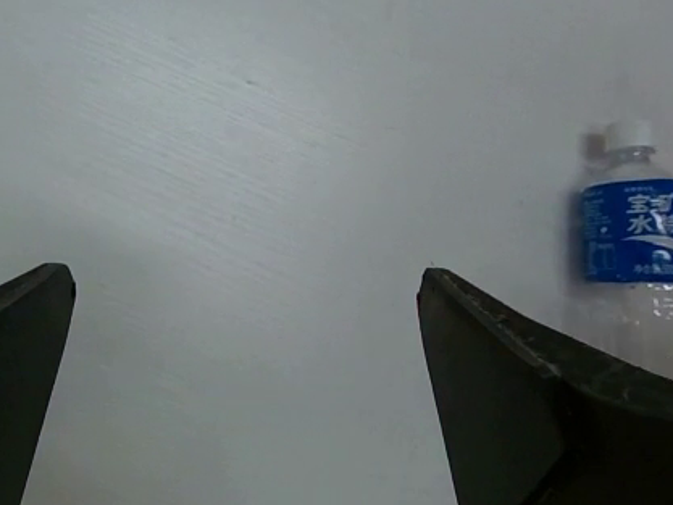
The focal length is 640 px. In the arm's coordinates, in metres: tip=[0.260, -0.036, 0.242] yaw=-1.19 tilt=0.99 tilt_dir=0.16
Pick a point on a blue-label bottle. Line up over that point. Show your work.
Blue-label bottle: at (633, 260)
Spot straight below the gripper: (130, 265)
Error right in the image ≈ 0.318 m
Error up in the image ≈ 0.003 m
Image right, in the arm's axes = (cos(yaw), sin(yaw)) = (cos(-1.19), sin(-1.19)) = (0.372, -0.928)
Image up, in the arm's axes = (-sin(yaw), cos(yaw)) = (0.928, 0.372)
Move = error right * image right + error up * image up = 0.318 * (0.372, -0.928) + 0.003 * (0.928, 0.372) = (0.121, -0.294) m
Goal = tip + move = (0.260, -0.036) + (0.121, -0.294) = (0.381, -0.330) m
Distance to move = sqrt(0.121^2 + (-0.294)^2) = 0.318 m
Lined up already (within 0.02 m)? 0.318 >= 0.02, so no
